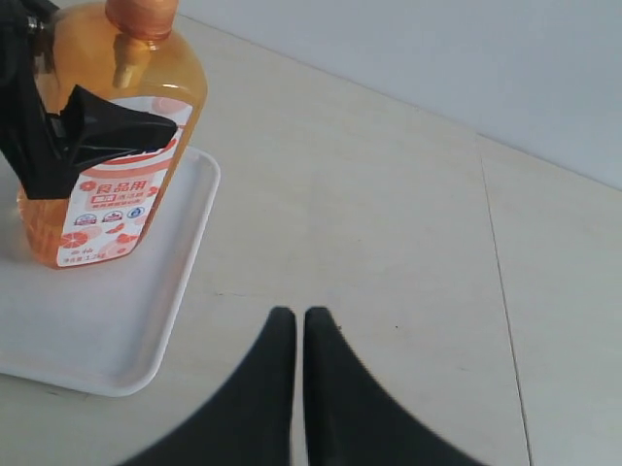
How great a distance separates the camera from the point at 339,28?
64.6cm

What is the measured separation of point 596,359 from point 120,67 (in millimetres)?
582

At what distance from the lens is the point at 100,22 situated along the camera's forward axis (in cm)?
26.0

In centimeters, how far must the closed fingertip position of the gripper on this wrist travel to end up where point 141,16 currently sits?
21.5

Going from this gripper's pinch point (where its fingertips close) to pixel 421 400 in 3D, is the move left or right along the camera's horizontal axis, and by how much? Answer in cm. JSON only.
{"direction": "right", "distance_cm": 10.5}

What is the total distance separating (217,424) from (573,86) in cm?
74.5

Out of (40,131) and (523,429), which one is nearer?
(40,131)

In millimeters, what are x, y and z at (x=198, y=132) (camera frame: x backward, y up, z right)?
(-543, 91, -124)

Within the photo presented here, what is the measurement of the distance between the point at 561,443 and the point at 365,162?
368mm

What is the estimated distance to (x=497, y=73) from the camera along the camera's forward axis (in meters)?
0.673

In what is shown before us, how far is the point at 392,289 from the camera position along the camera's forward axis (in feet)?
1.676

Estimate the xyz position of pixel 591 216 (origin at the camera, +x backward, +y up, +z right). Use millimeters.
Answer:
(-730, -6, 427)

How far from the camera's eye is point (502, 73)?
67.1cm

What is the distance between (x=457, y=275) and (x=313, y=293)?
188mm

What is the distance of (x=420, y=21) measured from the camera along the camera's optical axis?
0.625m

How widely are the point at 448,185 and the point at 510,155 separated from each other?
17.0 centimetres

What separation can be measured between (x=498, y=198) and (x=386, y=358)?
0.329m

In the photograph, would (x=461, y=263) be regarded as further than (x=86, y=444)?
Yes

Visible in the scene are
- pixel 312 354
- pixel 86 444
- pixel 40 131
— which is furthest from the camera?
pixel 86 444

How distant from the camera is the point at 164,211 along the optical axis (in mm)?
468

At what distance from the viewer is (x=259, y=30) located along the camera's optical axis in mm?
662

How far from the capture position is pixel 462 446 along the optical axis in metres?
0.437

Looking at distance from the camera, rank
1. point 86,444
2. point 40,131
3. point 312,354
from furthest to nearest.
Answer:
point 86,444
point 40,131
point 312,354

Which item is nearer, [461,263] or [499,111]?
[461,263]

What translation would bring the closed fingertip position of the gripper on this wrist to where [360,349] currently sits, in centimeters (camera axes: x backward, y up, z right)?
(-33.5, -9.7, 5.0)

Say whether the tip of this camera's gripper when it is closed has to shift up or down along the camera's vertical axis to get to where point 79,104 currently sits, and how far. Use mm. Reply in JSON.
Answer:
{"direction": "up", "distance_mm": 88}

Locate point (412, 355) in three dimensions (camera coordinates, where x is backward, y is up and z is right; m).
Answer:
(-0.472, -0.140, 0.102)
